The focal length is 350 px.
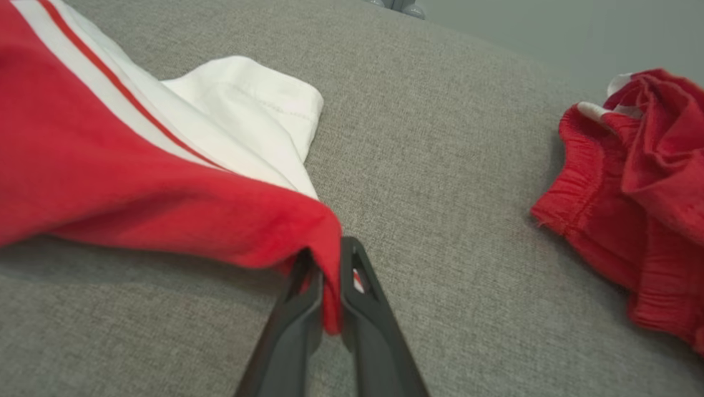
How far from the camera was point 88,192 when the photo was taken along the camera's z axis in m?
0.10

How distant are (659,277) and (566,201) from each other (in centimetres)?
4.1

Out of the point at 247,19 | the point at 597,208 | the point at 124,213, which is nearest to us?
the point at 124,213

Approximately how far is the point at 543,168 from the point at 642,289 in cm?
7.4

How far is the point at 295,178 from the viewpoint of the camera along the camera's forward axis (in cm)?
13.4

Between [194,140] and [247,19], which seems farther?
[247,19]

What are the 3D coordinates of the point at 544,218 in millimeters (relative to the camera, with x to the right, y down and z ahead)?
(82, 9, 158)

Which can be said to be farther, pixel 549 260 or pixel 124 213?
pixel 549 260

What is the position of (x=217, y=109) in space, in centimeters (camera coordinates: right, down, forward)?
(-5.6, -3.7, 14.6)

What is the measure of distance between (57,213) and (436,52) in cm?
22.3

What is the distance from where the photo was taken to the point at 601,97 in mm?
257

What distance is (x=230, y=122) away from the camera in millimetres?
143

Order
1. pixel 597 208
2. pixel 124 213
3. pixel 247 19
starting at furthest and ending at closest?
pixel 247 19 > pixel 597 208 > pixel 124 213

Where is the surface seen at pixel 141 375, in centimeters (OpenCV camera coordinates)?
(-6.4, 5.4, 9.9)

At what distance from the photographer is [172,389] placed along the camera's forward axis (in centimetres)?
9.9

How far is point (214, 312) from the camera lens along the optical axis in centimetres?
11.4

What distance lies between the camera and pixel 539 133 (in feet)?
0.68

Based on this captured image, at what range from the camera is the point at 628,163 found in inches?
5.63

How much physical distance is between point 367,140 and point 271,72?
0.189 ft

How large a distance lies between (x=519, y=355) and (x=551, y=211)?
0.204ft

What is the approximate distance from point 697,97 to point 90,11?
0.956 ft

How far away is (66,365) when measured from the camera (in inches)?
3.76

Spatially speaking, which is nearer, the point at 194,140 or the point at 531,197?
the point at 194,140
